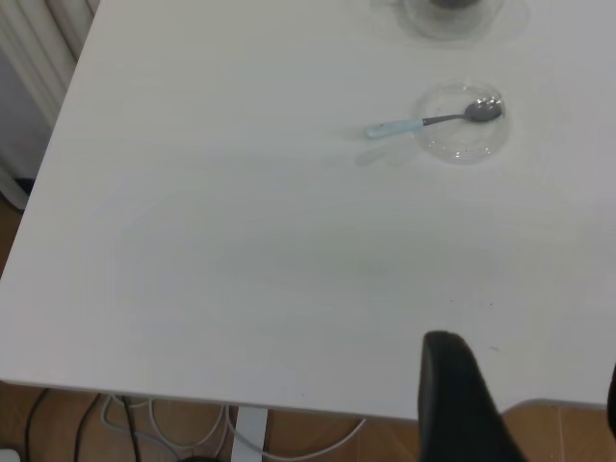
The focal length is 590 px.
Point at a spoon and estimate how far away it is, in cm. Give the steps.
Location: (486, 110)
Endpoints: (364, 130), (501, 107)
Size in the image = √((501 − 364)² + (130 − 107)²) = 139 px
Real size ≈ 12.9 cm
Distance = focal length × real size / size in the image = 590 × 12.9 / 139 = 54.8 cm
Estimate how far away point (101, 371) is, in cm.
46.7
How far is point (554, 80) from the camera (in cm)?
57.5
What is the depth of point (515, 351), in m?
0.463
